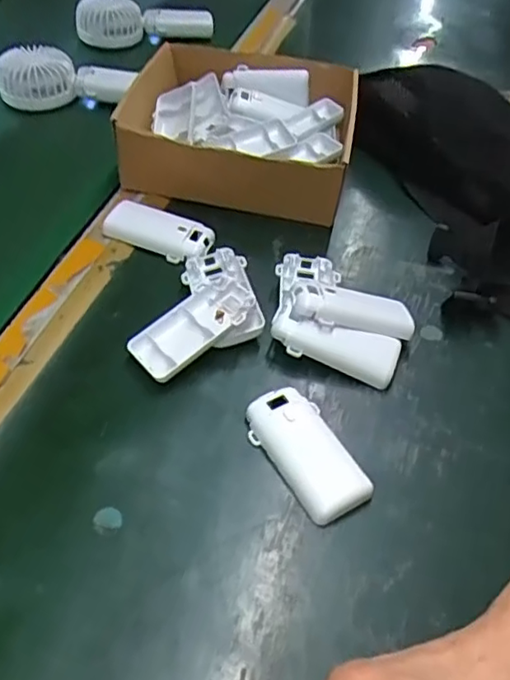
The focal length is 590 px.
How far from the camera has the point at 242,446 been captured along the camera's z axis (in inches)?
15.57

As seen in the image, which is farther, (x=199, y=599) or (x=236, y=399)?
(x=236, y=399)

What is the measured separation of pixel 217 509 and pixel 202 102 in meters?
0.441

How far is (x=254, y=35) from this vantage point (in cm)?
96.2

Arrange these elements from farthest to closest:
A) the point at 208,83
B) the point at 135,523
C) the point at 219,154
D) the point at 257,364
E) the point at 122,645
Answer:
the point at 208,83 > the point at 219,154 > the point at 257,364 > the point at 135,523 > the point at 122,645

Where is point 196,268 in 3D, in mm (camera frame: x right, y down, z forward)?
(-49, -60, 496)

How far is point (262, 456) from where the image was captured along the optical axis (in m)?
0.389

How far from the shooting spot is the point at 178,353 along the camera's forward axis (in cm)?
42.2

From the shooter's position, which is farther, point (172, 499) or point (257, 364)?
point (257, 364)

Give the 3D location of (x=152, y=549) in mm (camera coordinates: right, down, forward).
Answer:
(-59, 120, 341)

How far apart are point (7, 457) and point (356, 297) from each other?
10.63 inches

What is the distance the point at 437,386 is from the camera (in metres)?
0.435

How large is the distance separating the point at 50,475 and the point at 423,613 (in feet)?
0.764

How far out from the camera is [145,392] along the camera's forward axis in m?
0.420

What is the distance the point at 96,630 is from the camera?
0.312 meters

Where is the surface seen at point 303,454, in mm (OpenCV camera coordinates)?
(31, 73, 378)

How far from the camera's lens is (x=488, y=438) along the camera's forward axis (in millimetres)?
410

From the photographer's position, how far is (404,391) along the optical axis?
430mm

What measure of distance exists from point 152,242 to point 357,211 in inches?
8.16

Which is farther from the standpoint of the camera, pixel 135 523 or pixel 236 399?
pixel 236 399

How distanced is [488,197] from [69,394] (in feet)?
1.369

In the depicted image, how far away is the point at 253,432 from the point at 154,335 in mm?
105

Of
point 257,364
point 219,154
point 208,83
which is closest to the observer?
point 257,364
